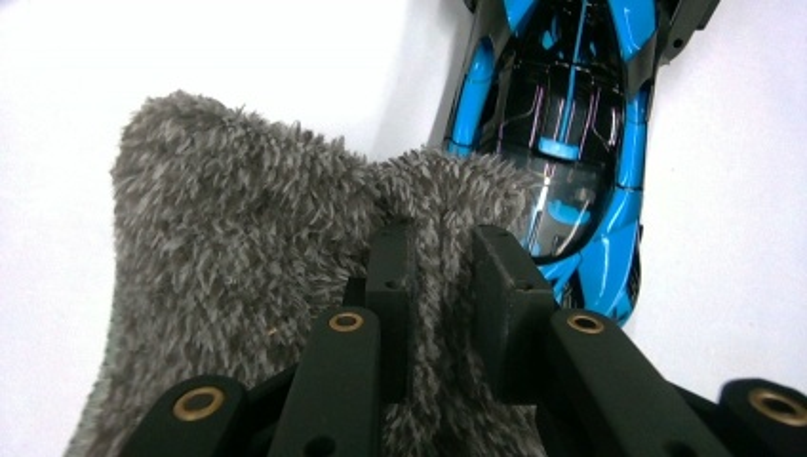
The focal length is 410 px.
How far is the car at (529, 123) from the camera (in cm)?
12.8
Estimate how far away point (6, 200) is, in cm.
14.7
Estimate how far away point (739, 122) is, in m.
0.16
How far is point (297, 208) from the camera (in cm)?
9.7
